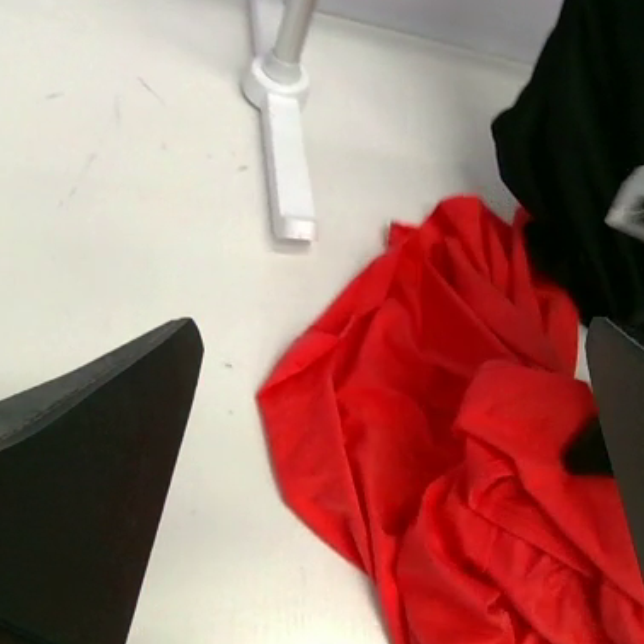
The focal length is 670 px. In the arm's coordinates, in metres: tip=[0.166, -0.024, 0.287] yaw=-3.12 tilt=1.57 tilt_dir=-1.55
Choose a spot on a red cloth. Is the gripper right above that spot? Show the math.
Red cloth: pixel (423, 409)
Where the gripper would land: (241, 600)
Offset right in the picture ≈ 0.106 m
Offset up in the picture ≈ 0.127 m
Picture right, in the arm's axes = (cos(yaw), sin(yaw)) = (cos(-3.12), sin(-3.12)) = (-1.000, -0.022)
Picture up, in the arm's axes = (-sin(yaw), cos(yaw)) = (0.022, -1.000)
Move = offset right * picture right + offset up * picture up = 0.106 * (-1.000, -0.022) + 0.127 * (0.022, -1.000) = (-0.103, -0.129) m
Target = tip + move = (0.166, -0.024) + (-0.103, -0.129) = (0.063, -0.153) m
Length of the move = sqrt((-0.103)^2 + (-0.129)^2) = 0.165 m
Lined up (within 0.02 m)? 0.165 >= 0.02, so no
